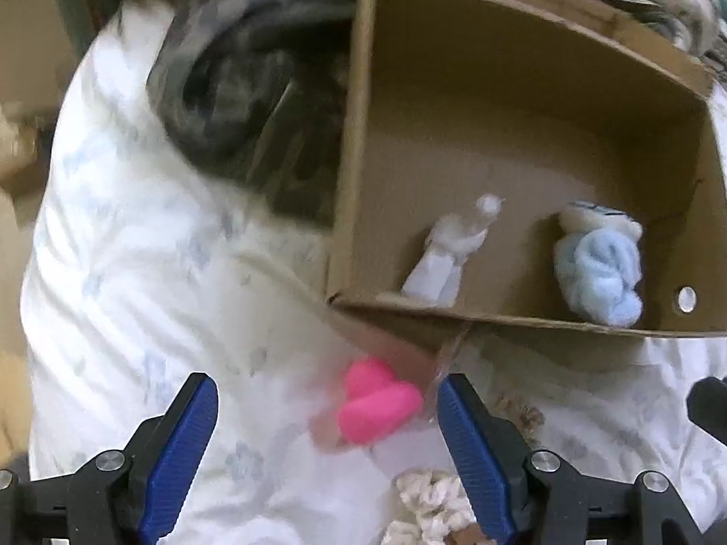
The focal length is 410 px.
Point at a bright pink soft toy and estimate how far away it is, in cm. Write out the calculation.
Pixel: (381, 401)
Edge pixels: (347, 440), (395, 374)
Size in the image = sqrt((395 - 347)^2 + (440 - 374)^2) = 82 px
True size: about 4.2 cm
Distance from the camera = focal length * true size / size in the image = 410 * 4.2 / 82 = 21.0 cm
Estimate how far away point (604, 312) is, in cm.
20.9
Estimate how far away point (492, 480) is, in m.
0.07
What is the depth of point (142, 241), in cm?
25.1
